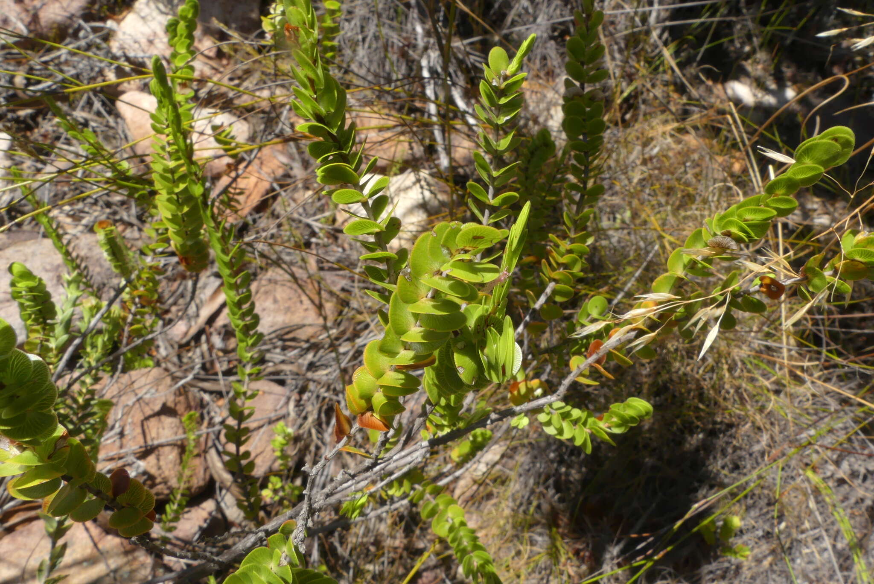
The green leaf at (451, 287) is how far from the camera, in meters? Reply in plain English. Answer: The distance from the camera to the green leaf at (451, 287) is 0.227 meters.
